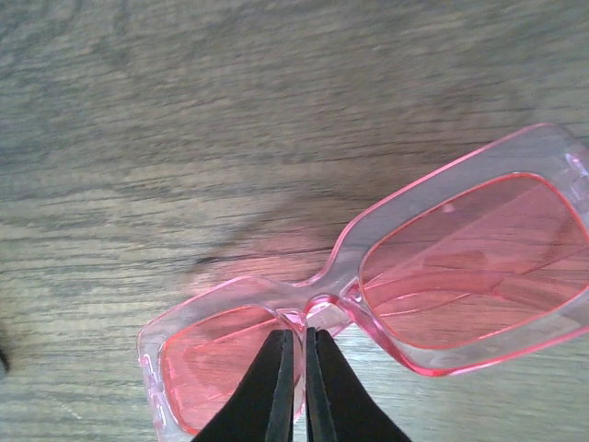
Out of the spot at pixel (238, 229) and the spot at pixel (324, 410), which one is the farther away?
=> spot at pixel (238, 229)
Say the depth of the spot at pixel (60, 308). Measure in cm. Just the number.
=> 15.6
What's the depth to the spot at pixel (160, 285) in cm? Just the number.
=> 14.2
Say the depth of the spot at pixel (211, 134). Measure in cm. Just the number.
=> 12.3
What distance separates the spot at pixel (445, 155) from the camera in cm? Just the number.
=> 11.0
